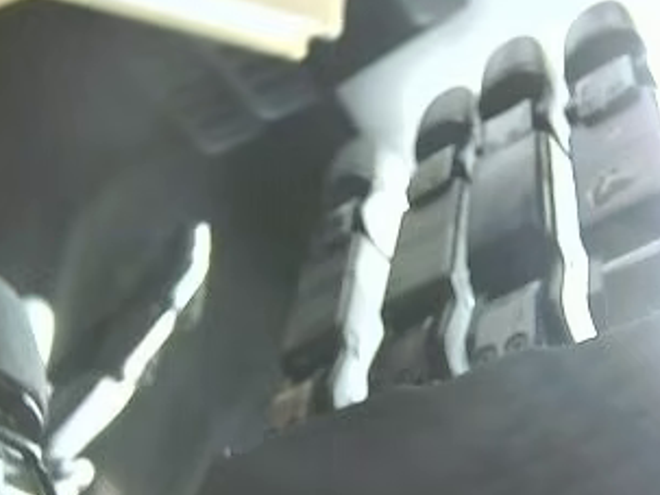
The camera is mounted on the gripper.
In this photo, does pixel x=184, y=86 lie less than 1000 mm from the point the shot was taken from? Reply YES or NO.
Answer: YES
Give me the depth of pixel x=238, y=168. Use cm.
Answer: ~109 cm
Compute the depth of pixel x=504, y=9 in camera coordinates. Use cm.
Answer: ~61 cm
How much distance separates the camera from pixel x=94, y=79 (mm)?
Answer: ~1108 mm
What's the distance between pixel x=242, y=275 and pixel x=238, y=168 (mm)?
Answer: ~161 mm
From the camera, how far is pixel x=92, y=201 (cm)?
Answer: ~109 cm
